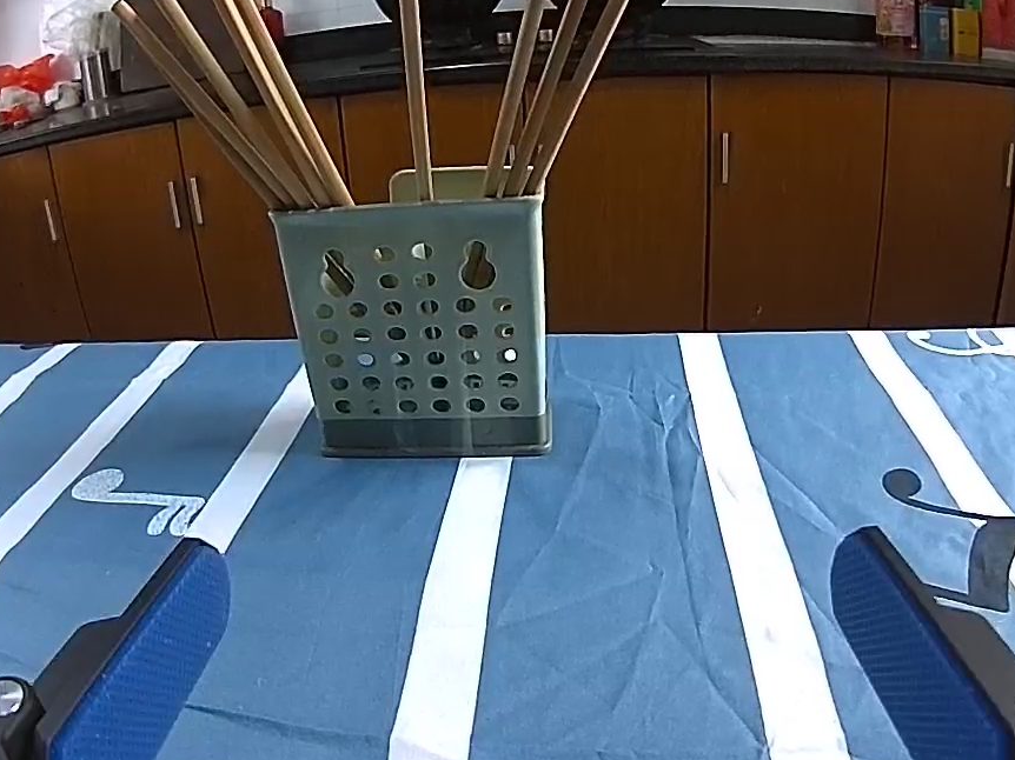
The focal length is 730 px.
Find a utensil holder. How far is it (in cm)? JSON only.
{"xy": [418, 307], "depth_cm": 36.2}
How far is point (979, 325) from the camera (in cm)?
163.7
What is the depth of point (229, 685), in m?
0.250
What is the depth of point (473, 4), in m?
1.541
